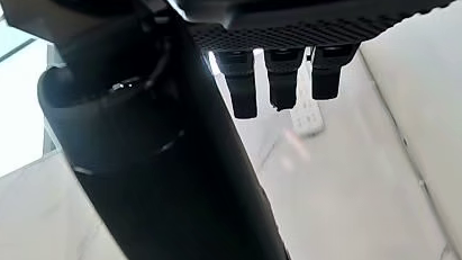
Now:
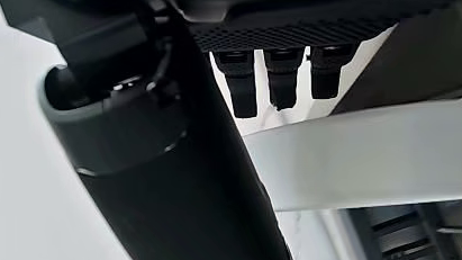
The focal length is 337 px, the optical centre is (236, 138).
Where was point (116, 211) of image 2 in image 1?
on the gripper
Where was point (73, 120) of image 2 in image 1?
on the gripper
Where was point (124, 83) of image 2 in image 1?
on the gripper
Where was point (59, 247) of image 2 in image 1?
out of view
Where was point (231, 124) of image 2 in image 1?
on the gripper
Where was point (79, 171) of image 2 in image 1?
on the gripper
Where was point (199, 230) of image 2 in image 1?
on the gripper
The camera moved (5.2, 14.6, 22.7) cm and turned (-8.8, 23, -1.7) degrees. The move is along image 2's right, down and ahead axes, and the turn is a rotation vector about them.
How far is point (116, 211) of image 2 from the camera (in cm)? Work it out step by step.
In image 1: it moves with the camera, so can't triangulate
Estimated depth ≈ 6.0 cm
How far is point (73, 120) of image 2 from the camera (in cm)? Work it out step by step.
In image 1: it moves with the camera, so can't triangulate
Estimated depth ≈ 5.2 cm
